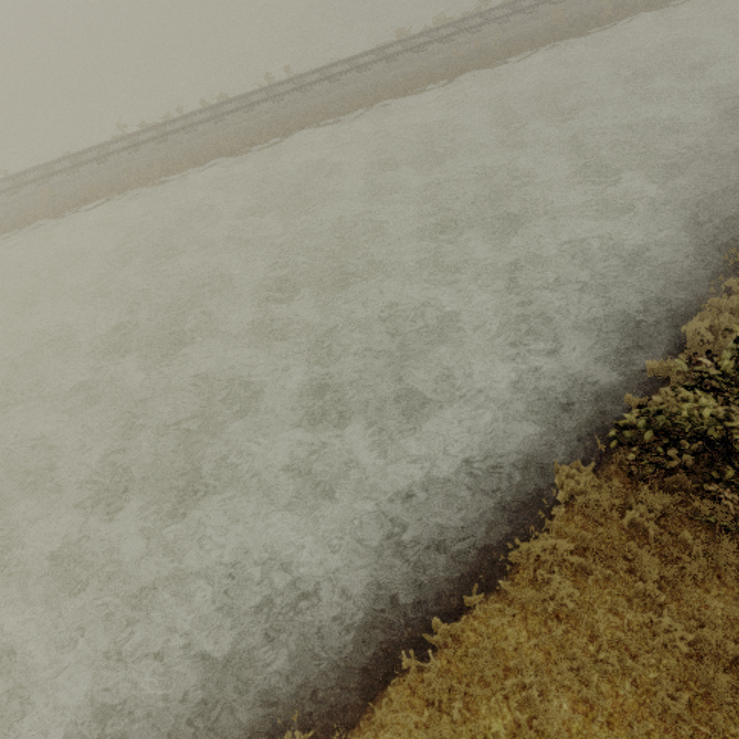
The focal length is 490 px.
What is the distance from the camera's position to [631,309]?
37.5 ft

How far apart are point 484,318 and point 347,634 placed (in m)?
7.76

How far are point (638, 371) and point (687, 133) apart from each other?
10.4 meters

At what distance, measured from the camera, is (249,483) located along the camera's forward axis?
1006 cm

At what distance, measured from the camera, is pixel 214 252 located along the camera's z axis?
16735 millimetres

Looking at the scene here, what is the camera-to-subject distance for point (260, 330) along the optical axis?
44.0 ft

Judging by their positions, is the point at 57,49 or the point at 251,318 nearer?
the point at 251,318

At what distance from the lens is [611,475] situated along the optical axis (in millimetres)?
8694

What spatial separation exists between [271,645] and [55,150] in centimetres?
3199

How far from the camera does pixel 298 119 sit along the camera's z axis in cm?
2203

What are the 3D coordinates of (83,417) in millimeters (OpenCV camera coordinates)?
(-7526, 1278, 12299)

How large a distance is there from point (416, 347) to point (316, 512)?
185 inches

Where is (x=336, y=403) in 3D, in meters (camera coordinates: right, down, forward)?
(-0.78, 0.81, 11.14)

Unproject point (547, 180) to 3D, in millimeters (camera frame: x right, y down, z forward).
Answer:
(5473, -5822, 15826)

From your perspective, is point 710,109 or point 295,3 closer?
point 710,109

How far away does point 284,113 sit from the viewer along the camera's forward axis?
22125mm

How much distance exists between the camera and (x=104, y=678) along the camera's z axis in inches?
307

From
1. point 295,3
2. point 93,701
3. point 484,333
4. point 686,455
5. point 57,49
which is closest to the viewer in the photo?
point 686,455

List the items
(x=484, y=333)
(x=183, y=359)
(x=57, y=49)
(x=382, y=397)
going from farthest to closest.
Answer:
1. (x=57, y=49)
2. (x=183, y=359)
3. (x=484, y=333)
4. (x=382, y=397)

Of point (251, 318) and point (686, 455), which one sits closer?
point (686, 455)

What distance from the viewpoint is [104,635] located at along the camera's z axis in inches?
328
